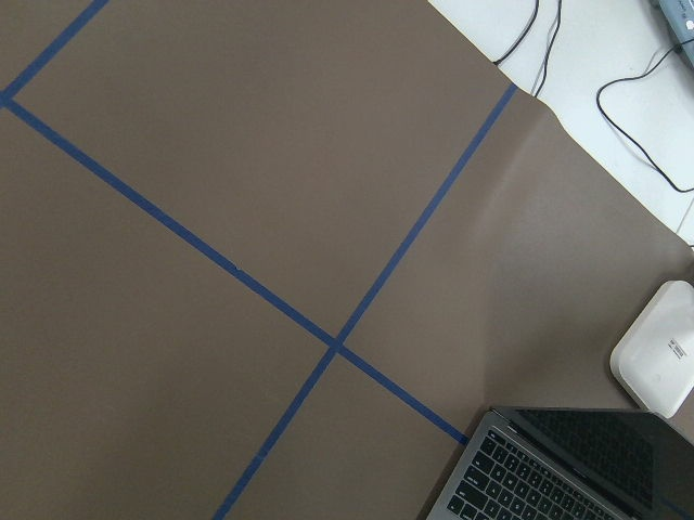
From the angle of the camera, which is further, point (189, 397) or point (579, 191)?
point (579, 191)

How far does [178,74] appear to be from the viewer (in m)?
0.515

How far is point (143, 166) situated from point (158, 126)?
4.4 centimetres

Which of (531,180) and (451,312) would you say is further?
(531,180)

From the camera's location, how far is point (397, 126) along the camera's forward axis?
0.581 meters

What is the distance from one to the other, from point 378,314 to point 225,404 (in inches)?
7.39

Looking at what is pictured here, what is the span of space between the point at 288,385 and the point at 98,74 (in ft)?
1.199

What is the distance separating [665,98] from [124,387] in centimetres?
91.8

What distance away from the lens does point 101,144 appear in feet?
1.610

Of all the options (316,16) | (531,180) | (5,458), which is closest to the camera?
(5,458)

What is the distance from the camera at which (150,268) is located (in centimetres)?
49.7

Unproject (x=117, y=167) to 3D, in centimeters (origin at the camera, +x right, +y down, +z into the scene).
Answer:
(-22.5, -9.3, 49.4)

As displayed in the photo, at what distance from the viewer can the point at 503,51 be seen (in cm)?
75.4

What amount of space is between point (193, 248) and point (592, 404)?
51.8cm

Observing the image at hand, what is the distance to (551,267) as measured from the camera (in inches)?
24.73

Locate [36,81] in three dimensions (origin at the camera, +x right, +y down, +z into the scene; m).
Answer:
(-0.296, -0.172, 0.477)

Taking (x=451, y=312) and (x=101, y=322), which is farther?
(x=451, y=312)

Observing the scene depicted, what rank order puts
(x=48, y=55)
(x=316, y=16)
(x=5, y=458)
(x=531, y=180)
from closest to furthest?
(x=5, y=458) < (x=48, y=55) < (x=316, y=16) < (x=531, y=180)

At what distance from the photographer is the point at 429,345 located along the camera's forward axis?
57.5cm

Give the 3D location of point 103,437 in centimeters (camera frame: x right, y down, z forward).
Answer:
(-23.1, 16.6, 47.6)

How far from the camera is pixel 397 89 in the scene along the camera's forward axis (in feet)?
1.915

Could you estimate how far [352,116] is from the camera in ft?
1.858

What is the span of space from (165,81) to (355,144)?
207mm
